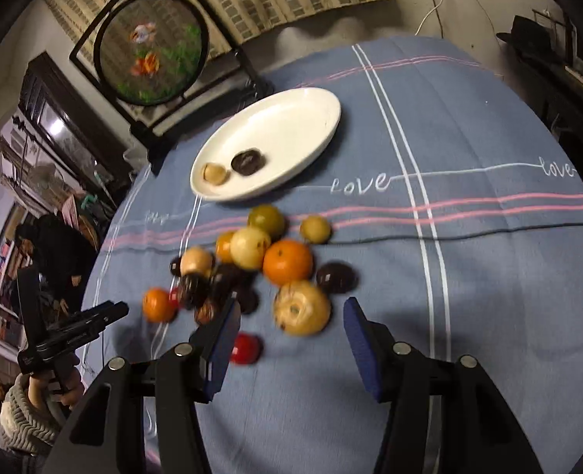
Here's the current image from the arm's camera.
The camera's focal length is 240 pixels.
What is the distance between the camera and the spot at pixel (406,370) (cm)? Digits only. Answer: 6.1
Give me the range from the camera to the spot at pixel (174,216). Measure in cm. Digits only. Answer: 38.0
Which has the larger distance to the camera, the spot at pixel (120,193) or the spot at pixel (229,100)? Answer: spot at pixel (120,193)
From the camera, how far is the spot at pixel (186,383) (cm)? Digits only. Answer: 5.9
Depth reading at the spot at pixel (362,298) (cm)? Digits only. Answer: 18.2
